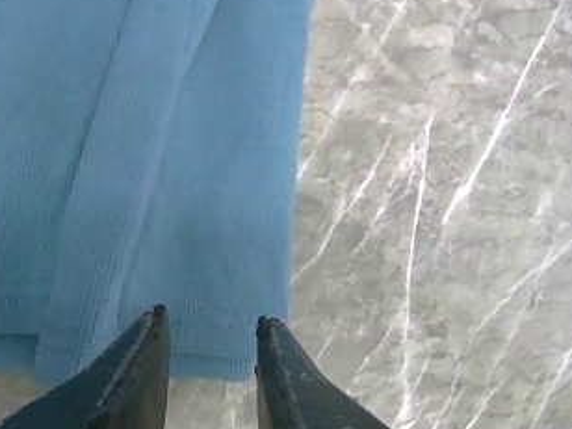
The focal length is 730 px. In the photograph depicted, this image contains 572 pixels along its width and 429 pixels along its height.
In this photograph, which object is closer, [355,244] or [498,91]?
[355,244]

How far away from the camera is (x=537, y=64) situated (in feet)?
1.137

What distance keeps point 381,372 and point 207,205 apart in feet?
0.409

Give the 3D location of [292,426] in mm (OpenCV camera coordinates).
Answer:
(1, 26, 90)

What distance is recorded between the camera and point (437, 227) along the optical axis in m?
0.328

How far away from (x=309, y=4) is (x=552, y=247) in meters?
0.196

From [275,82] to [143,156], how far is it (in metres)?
0.056

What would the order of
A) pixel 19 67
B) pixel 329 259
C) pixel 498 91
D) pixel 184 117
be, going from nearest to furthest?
pixel 19 67, pixel 184 117, pixel 329 259, pixel 498 91

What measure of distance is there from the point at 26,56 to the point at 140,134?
4.1 centimetres

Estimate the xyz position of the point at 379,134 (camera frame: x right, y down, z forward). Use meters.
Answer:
(0.038, -0.032, 0.301)

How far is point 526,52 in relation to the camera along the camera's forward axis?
341 millimetres

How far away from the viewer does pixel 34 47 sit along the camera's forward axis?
21.7 cm

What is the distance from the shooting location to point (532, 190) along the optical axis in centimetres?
35.8

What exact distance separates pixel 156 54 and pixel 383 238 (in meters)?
0.132

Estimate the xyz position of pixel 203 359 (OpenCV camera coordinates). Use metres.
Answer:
(-0.030, 0.052, 0.257)

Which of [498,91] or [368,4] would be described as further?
[498,91]

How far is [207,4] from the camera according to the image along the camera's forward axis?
23.4 centimetres

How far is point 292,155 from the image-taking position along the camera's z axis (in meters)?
0.264

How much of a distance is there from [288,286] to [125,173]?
0.255 ft

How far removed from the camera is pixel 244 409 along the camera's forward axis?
0.285 meters

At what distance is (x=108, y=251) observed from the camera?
23.1 centimetres

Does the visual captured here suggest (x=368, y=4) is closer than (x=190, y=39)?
No

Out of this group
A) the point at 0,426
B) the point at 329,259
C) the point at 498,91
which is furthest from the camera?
the point at 498,91
